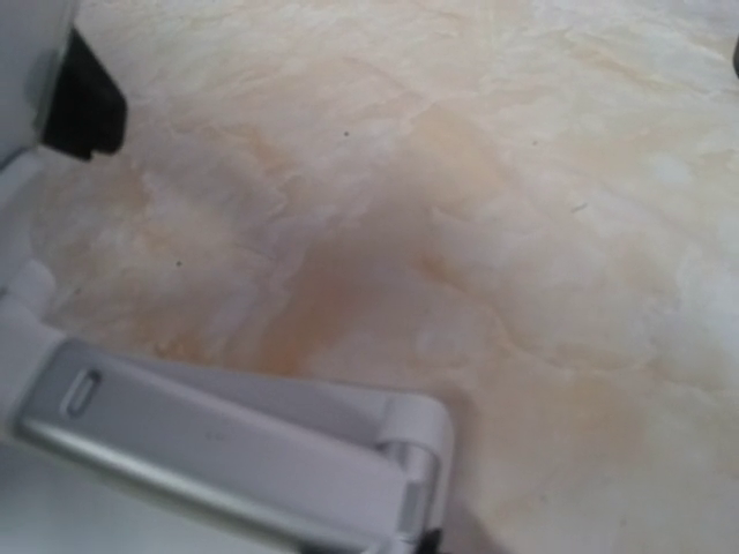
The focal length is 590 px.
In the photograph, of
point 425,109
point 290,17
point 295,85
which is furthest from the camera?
point 290,17

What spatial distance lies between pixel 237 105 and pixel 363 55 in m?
0.063

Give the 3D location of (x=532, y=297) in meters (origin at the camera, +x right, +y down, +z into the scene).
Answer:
(0.043, 0.005, 0.148)

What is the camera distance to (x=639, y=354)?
13.0 centimetres

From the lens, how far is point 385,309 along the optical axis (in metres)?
0.154

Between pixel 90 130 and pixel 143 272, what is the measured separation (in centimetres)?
8.4

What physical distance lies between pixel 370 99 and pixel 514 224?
0.095 m

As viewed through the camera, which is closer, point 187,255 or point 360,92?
point 187,255

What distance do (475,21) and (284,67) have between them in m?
0.096

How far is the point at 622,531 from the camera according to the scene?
103 millimetres

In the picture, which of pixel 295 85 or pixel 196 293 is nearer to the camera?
pixel 196 293

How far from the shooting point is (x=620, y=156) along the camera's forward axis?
0.596 feet

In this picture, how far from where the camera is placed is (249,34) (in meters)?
0.311

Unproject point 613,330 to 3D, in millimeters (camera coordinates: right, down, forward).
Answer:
(61, 13, 136)

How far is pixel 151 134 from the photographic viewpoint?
0.247 meters

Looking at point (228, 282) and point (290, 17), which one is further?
point (290, 17)

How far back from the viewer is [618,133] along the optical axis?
19.1 centimetres

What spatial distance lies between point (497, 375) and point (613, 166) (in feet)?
0.290

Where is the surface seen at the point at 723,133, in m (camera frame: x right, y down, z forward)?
(0.125, -0.050, 0.182)

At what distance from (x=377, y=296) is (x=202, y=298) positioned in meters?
0.052

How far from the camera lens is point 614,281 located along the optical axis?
147 millimetres

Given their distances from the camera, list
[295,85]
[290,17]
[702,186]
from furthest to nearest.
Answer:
[290,17], [295,85], [702,186]

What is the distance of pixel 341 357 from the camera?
14.6 cm
